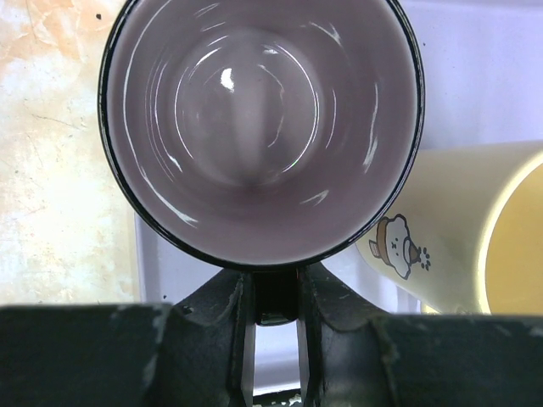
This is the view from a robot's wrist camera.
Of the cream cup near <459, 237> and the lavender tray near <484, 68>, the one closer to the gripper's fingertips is the cream cup.
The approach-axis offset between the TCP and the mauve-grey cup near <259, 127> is 1.0 inches.
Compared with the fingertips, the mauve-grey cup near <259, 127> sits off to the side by 0.3 inches left.
